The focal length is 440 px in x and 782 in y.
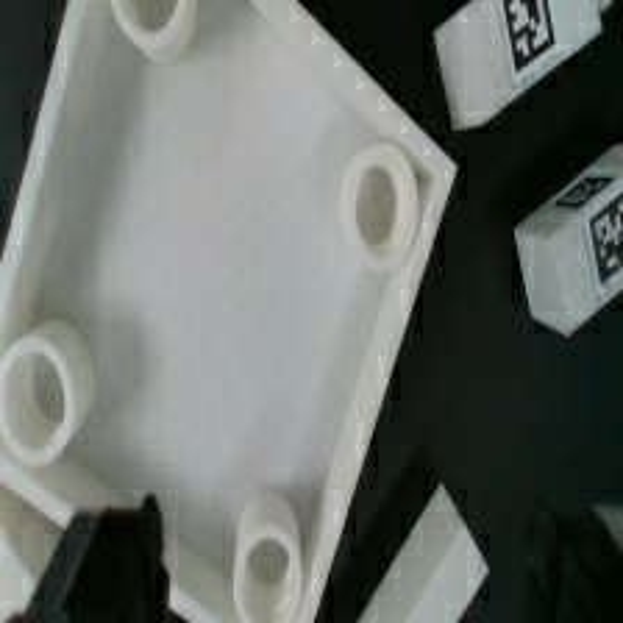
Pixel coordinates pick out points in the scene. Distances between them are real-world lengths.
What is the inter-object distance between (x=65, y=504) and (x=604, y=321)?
28.5cm

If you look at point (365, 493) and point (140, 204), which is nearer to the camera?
point (140, 204)

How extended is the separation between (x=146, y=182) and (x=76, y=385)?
2.39 inches

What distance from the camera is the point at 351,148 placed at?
0.719ft

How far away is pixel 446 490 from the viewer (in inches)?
9.68

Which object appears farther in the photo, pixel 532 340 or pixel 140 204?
pixel 532 340

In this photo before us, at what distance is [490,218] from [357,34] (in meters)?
0.090

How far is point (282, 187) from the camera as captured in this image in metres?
0.218

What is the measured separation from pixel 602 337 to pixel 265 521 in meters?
0.197

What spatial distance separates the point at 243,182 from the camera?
216 mm

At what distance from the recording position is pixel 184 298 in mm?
218

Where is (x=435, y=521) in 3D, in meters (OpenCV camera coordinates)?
(0.064, 0.065, 0.236)

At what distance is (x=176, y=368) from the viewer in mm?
221

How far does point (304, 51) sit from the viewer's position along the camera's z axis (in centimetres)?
20.2

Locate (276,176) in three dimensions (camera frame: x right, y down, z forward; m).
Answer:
(-0.019, -0.036, 0.217)

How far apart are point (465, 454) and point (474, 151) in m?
0.094

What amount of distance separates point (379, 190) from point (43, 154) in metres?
0.150

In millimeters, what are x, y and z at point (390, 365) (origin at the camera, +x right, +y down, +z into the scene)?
(35, 16, 204)

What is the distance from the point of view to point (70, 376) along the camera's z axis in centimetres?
19.3

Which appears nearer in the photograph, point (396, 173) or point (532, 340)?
point (396, 173)

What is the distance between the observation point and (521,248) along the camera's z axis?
0.235m
